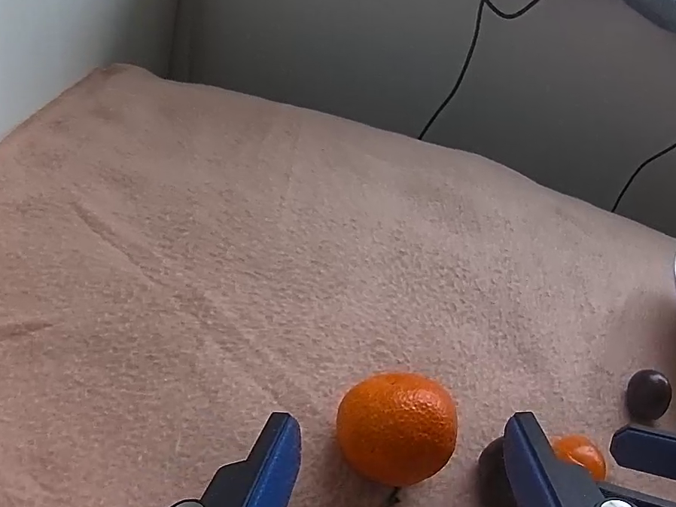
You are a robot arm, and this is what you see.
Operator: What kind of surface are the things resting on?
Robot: They are resting on a soft, fuzzy cloth.
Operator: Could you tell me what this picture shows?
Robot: A round orange fruit sits between the dark fingers of a gripper on a soft cloth, with a few smaller dark and orange round items off to the right.
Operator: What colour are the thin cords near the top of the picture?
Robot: The cords are black.
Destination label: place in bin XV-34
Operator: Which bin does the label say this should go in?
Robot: It should go in bin XV-34.
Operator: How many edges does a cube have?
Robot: A cube has 12 edges.
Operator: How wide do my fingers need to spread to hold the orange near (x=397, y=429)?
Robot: 3.7 centimeters
